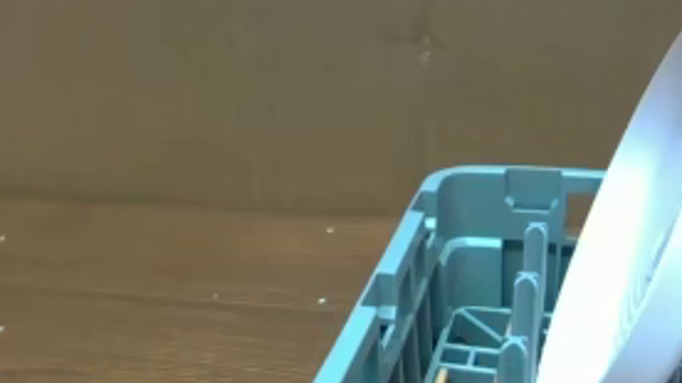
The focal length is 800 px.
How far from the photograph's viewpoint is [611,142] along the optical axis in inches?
22.78

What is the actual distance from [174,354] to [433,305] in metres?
0.159

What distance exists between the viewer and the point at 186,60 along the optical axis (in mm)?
648

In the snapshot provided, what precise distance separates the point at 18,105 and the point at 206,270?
273mm

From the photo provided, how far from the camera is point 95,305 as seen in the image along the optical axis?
536 mm

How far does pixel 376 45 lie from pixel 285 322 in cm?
22.2

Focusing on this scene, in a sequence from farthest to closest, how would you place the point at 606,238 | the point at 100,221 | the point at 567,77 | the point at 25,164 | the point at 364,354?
the point at 25,164, the point at 100,221, the point at 567,77, the point at 606,238, the point at 364,354

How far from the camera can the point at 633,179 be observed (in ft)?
1.264

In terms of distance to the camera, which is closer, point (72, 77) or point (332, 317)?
point (332, 317)

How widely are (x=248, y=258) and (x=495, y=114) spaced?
0.209 meters

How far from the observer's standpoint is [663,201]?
1.196ft

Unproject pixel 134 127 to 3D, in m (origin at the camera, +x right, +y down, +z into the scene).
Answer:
(-0.177, -0.054, 0.685)

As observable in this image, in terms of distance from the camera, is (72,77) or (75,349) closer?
(75,349)

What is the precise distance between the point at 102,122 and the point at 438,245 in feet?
1.255

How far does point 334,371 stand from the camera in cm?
26.8

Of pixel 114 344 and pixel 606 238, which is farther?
pixel 114 344

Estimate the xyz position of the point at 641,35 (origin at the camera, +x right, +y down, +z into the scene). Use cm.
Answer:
(19.8, -10.2, 54.9)

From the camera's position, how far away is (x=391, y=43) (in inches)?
23.50

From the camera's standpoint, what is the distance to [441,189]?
0.428 metres

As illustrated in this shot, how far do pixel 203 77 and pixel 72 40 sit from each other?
0.400 ft

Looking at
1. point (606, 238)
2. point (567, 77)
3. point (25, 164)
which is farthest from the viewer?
point (25, 164)

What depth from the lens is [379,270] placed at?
339 millimetres

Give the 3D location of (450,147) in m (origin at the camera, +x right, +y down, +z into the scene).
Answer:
(0.082, -0.032, 0.612)
